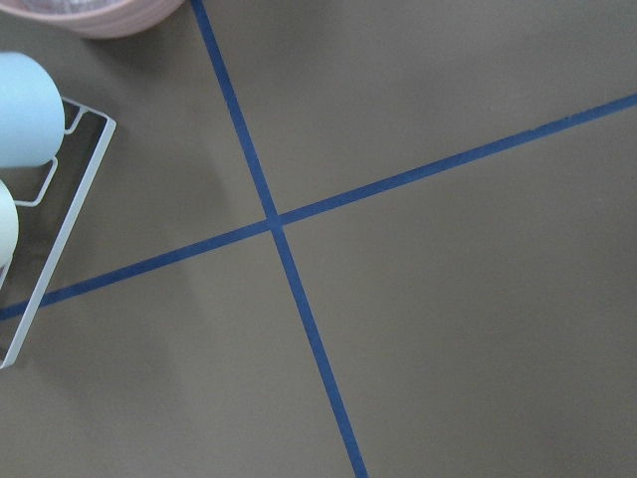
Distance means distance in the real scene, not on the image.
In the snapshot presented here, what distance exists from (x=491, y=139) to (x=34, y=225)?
1.277 ft

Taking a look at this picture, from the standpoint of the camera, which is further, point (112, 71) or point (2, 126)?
point (112, 71)

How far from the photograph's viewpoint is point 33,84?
28.1 centimetres

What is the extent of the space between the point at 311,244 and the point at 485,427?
21.0cm

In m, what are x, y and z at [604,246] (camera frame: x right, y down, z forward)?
(0.241, 0.004, 0.390)

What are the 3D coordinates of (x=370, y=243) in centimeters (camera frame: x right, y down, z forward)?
(4.3, 0.1, 38.8)

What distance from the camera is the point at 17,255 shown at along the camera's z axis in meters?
0.383

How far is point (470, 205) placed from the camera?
390mm

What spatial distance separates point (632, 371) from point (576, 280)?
0.090 m

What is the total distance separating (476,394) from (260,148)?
273 millimetres

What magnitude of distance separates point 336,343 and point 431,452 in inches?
4.70

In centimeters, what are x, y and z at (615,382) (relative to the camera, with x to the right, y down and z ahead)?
(24.8, 11.8, 38.6)

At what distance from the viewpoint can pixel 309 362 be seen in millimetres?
384

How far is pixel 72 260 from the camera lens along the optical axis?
0.385 metres

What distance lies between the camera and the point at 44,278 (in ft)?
1.241

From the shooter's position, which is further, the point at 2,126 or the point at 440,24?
the point at 440,24

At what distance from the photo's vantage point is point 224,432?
38.2 centimetres

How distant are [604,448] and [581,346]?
0.088 metres

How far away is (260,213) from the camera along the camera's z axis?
0.388 metres

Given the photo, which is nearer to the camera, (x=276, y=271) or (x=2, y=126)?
(x=2, y=126)

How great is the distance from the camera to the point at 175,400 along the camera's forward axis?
382 millimetres
